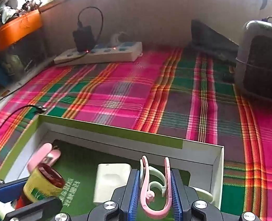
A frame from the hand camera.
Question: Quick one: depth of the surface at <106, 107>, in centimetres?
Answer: 24.7

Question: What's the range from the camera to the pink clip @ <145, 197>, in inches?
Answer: 4.0

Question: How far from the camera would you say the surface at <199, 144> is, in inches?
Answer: 5.2

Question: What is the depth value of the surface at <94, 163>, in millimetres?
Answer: 174

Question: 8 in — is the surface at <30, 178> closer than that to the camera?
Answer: Yes.

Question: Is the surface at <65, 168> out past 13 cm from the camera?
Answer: Yes.

